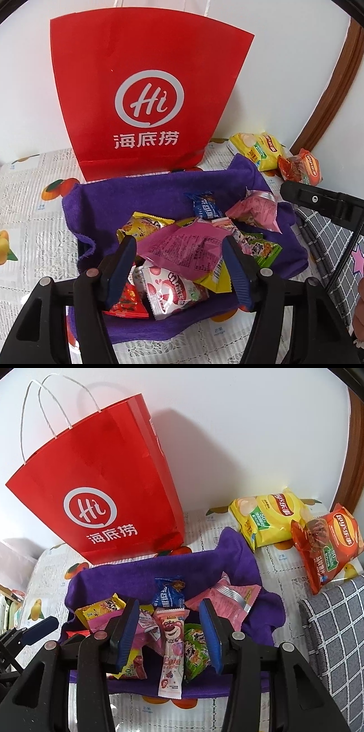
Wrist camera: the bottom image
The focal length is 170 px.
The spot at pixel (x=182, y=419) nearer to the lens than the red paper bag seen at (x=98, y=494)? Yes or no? no
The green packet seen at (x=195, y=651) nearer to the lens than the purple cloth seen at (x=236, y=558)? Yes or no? yes
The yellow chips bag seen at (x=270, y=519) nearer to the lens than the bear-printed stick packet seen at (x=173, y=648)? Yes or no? no
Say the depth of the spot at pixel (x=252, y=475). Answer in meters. Maybe 0.325 meters.
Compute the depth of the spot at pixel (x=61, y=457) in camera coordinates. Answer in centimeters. About 14.4 centimeters from the camera.
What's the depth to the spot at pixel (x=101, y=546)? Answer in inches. Maybe 11.9 inches.
